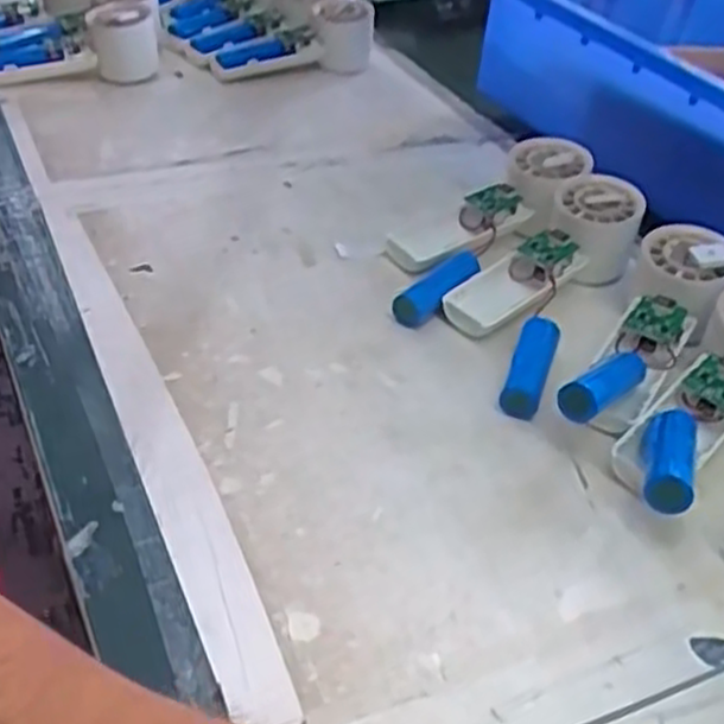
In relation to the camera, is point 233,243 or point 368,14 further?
point 368,14

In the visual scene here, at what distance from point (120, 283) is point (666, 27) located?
639mm

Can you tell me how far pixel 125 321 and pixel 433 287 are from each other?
0.613 ft

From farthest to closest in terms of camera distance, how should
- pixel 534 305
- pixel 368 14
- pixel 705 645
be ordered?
pixel 368 14, pixel 534 305, pixel 705 645

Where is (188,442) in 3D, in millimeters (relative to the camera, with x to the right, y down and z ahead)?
(-88, 40, 454)

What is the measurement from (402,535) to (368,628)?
5.5 cm

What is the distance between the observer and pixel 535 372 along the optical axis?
19.88 inches

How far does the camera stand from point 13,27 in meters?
0.807

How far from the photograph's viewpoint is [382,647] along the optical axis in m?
0.376

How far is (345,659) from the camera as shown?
370 mm

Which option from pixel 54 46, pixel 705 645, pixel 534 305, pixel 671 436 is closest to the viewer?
pixel 705 645

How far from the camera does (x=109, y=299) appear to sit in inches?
21.76

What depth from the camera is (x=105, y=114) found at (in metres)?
0.711

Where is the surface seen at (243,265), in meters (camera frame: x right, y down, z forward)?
(-0.076, -0.062, 0.580)

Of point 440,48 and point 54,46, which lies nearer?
point 54,46

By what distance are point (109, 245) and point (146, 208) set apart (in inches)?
2.15

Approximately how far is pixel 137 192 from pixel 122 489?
0.288 m

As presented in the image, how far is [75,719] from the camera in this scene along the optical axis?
8.55 inches

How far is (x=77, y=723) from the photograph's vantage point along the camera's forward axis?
0.216 metres

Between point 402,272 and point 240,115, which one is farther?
point 240,115

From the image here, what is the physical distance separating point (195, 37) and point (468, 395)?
19.96 inches

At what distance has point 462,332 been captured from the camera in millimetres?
545

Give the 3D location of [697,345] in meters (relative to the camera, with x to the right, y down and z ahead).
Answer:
(0.193, -0.009, 0.531)
